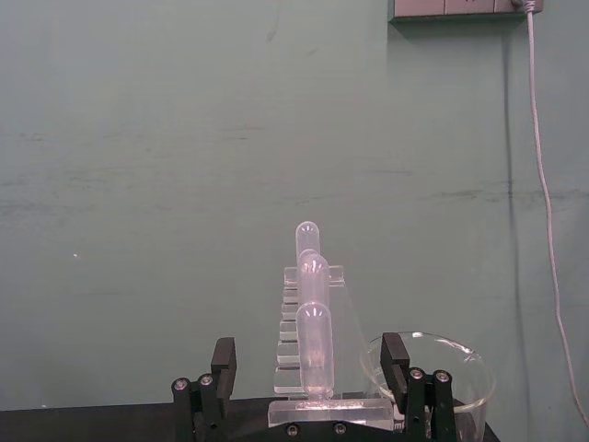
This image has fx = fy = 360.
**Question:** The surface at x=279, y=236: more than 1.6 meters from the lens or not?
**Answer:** no

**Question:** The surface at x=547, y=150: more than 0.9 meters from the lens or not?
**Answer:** no

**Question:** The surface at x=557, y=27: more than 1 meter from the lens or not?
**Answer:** no

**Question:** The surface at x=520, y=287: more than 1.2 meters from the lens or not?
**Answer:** no

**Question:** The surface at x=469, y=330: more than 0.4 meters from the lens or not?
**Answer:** yes

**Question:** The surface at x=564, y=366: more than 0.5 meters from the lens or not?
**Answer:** yes

